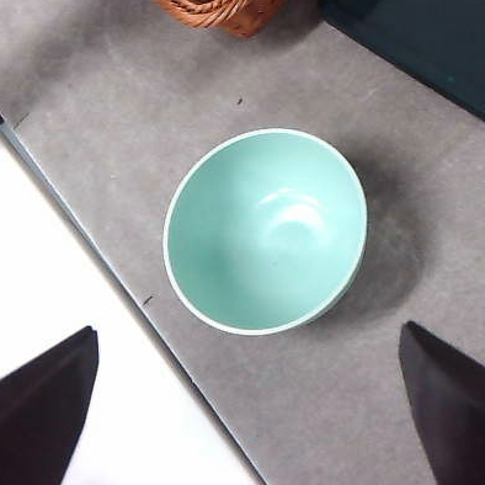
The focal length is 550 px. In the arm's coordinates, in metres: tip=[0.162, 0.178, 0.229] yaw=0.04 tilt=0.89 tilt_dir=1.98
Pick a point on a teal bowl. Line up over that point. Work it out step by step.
Teal bowl: pixel (266, 230)
Where the gripper would land: (404, 418)
Offset right in the image ≈ -0.074 m
Offset up in the image ≈ 0.115 m
Image right, in the arm's axes = (cos(yaw), sin(yaw)) = (cos(0.04), sin(0.04)) = (0.999, 0.040)
Image up, in the arm's axes = (-sin(yaw), cos(yaw)) = (-0.040, 0.999)
Move = offset right · image right + offset up · image up = -0.074 · (0.999, 0.040) + 0.115 · (-0.040, 0.999) = (-0.079, 0.112) m
Target = tip + move = (0.162, 0.178) + (-0.079, 0.112) = (0.083, 0.290) m
Length of the move = √((-0.079)² + 0.112²) = 0.137 m
Lined up to begin with (within 0.02 m)? 0.137 ≥ 0.02, so no
